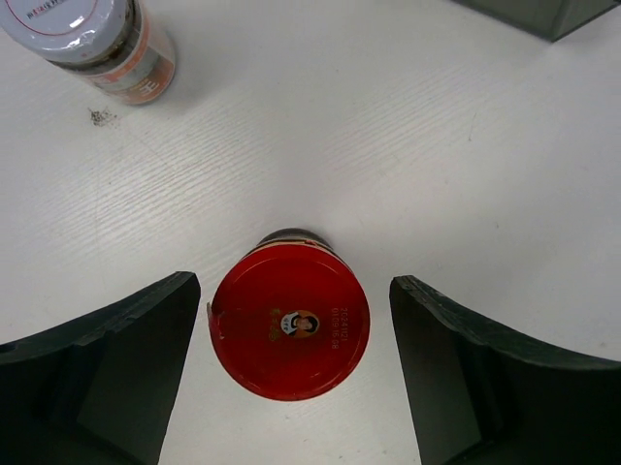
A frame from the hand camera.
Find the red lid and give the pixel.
x=289, y=321

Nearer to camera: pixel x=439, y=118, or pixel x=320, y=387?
pixel x=320, y=387

